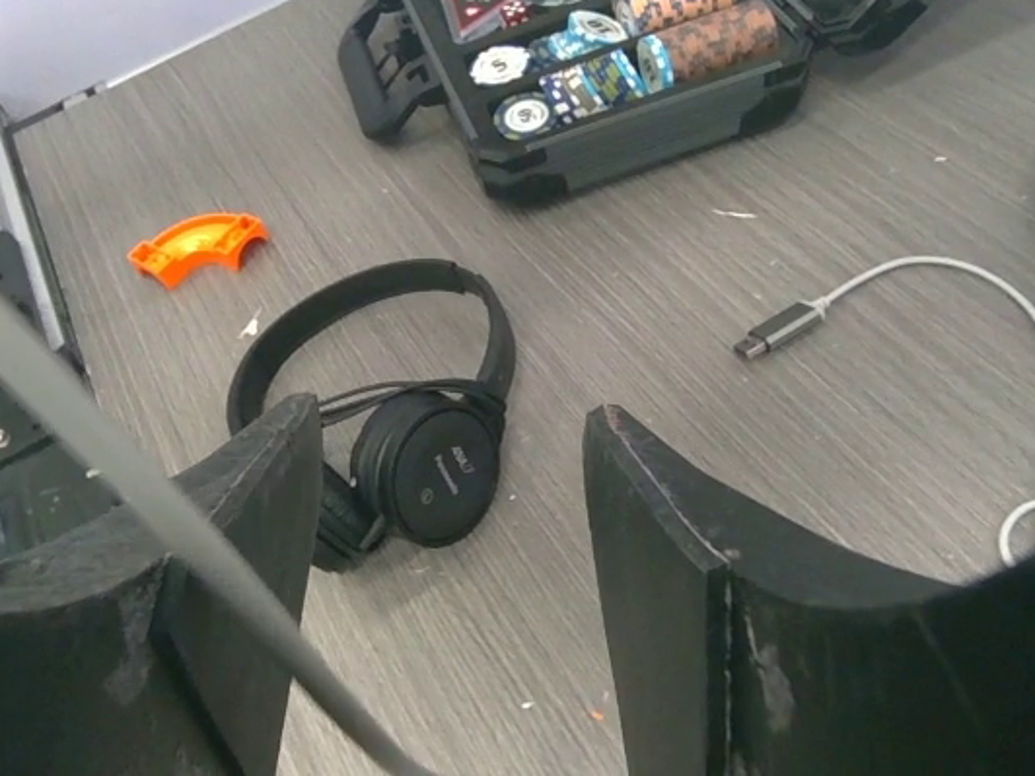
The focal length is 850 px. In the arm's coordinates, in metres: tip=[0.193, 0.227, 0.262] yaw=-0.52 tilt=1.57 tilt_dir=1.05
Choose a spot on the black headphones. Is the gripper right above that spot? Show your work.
Black headphones: at (423, 485)
Spot straight below the gripper: (560, 756)
Error right in the picture ≈ -0.050 m
Error up in the picture ≈ 0.102 m
Picture right, in the arm's axes = (cos(yaw), sin(yaw)) = (cos(-0.52), sin(-0.52)) = (0.868, -0.497)
Picture up, in the arm's axes = (-sin(yaw), cos(yaw)) = (0.497, 0.868)
Move = error right × picture right + error up × picture up = -0.050 × (0.868, -0.497) + 0.102 × (0.497, 0.868) = (0.007, 0.113) m
New position = tip + move = (0.193, 0.227) + (0.007, 0.113) = (0.200, 0.340) m
Distance to move = √(0.007² + 0.113²) = 0.113 m
Lined up (within 0.02 m)? 0.113 ≥ 0.02, so no
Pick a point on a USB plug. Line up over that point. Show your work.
USB plug: at (800, 317)
Spot straight below the gripper: (560, 756)
Error right in the picture ≈ 0.137 m
Error up in the picture ≈ 0.194 m
Picture right, in the arm's axes = (cos(yaw), sin(yaw)) = (cos(-0.52), sin(-0.52)) = (0.868, -0.497)
Picture up, in the arm's axes = (-sin(yaw), cos(yaw)) = (0.497, 0.868)
Move = error right × picture right + error up × picture up = 0.137 × (0.868, -0.497) + 0.194 × (0.497, 0.868) = (0.215, 0.100) m
New position = tip + move = (0.193, 0.227) + (0.215, 0.100) = (0.408, 0.327) m
Distance to move = √(0.215² + 0.100²) = 0.237 m
Already lined up (within 0.02 m)? 0.237 ≥ 0.02, so no
